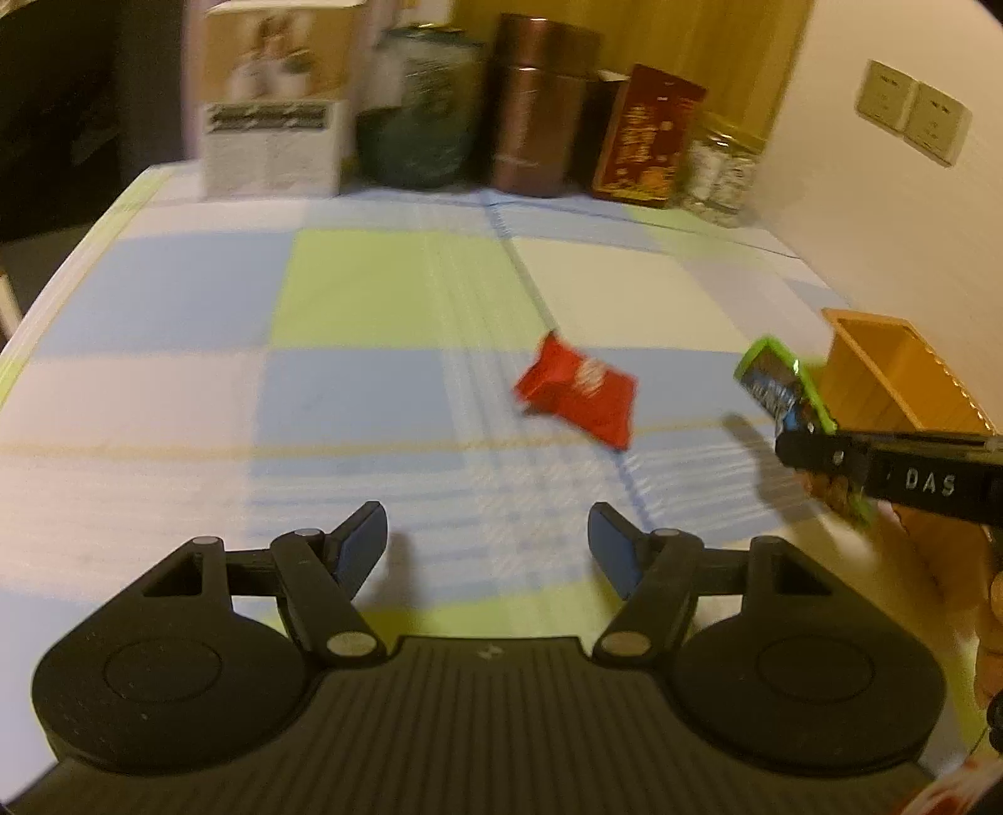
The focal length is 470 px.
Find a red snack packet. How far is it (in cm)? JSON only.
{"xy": [565, 383], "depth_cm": 22.8}
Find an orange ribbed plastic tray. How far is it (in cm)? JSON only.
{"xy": [882, 377], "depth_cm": 22.7}
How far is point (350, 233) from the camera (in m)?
0.341
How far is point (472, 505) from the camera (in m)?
0.197
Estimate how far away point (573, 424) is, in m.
0.243
